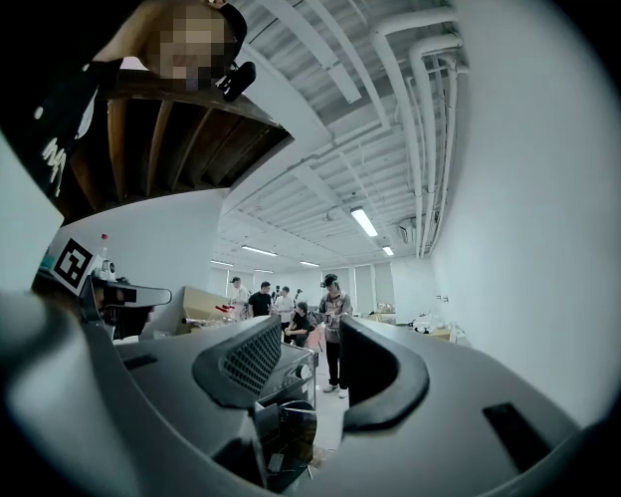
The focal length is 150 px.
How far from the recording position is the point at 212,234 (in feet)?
5.53

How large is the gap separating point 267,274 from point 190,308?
4178 millimetres

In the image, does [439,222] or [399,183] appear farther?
[439,222]

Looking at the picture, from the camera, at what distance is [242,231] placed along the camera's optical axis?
3.46 m

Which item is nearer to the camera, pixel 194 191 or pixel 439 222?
pixel 194 191

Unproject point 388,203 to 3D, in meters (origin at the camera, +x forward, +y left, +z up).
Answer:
(2.373, -1.363, 0.780)

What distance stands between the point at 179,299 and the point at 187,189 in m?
1.20

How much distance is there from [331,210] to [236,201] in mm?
1407

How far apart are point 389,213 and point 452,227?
1.16 metres

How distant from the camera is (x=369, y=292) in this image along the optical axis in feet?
15.25

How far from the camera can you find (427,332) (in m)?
2.02

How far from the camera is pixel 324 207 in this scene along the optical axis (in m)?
2.58

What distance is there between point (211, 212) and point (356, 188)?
203.4 centimetres

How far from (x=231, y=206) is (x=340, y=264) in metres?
3.96

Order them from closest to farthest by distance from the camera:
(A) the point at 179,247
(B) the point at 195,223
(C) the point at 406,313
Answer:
(A) the point at 179,247 → (B) the point at 195,223 → (C) the point at 406,313

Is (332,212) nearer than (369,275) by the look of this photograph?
Yes

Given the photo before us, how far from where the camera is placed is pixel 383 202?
2.36 m

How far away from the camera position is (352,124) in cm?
97.8

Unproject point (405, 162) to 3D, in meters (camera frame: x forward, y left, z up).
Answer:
(1.501, -1.167, 1.052)

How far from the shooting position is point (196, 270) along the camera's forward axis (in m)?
1.47

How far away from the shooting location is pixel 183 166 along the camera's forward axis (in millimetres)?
1096

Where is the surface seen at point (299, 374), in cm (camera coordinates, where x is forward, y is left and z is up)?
(54.4, 5.2, -55.5)

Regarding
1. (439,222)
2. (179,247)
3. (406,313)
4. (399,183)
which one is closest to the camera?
(179,247)
